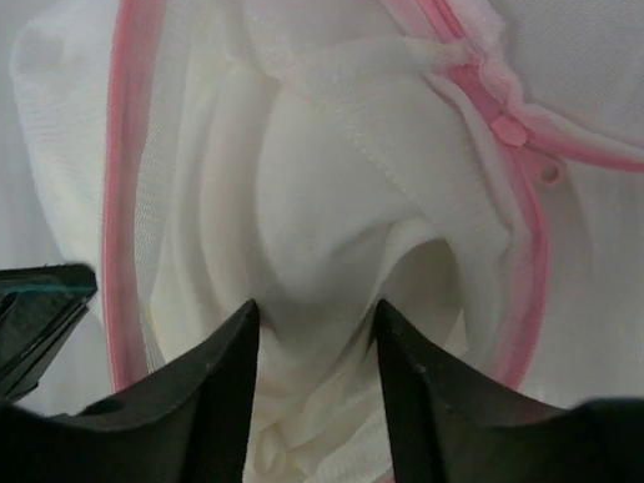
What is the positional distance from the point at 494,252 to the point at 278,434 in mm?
83

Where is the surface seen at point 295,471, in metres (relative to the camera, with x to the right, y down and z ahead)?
(-0.008, 0.072, 0.152)

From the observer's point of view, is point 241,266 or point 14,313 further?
point 14,313

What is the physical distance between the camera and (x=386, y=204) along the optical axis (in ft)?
0.424

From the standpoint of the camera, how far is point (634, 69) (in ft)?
0.437

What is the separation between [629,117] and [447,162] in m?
0.055

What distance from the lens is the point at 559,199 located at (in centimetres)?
14.7

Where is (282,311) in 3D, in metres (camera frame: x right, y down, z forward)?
(-0.011, 0.020, 0.140)

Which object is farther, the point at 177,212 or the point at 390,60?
the point at 177,212

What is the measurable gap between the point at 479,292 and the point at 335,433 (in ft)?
0.208

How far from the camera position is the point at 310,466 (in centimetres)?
15.3

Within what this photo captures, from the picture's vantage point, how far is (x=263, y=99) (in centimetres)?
14.1

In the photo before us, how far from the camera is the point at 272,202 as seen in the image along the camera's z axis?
14.0cm

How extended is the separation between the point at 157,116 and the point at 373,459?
128 millimetres

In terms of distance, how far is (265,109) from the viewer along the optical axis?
14.1 centimetres

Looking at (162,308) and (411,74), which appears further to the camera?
(162,308)

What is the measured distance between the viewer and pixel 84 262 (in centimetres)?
20.7

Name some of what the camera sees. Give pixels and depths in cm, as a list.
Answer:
- white bra (340, 194): 13.3 cm
